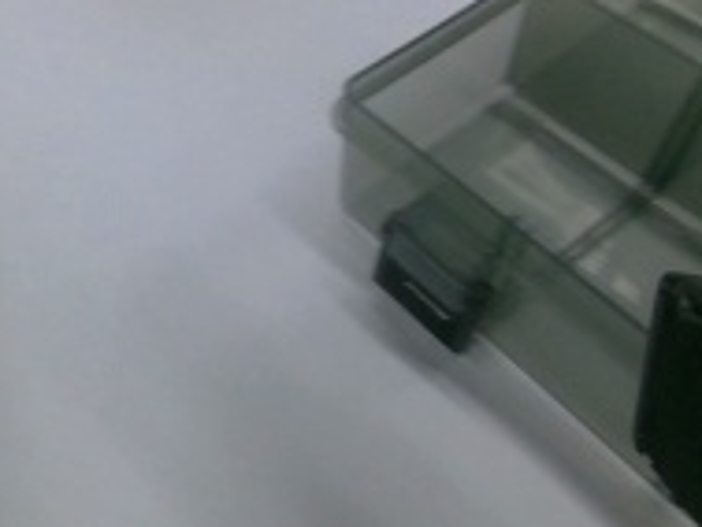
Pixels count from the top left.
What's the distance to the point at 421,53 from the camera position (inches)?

7.4 in

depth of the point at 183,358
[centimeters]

18.4 cm

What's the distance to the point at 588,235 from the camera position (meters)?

0.208 m

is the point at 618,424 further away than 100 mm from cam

yes

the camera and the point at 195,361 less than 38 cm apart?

yes

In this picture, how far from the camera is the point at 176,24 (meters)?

0.245 m

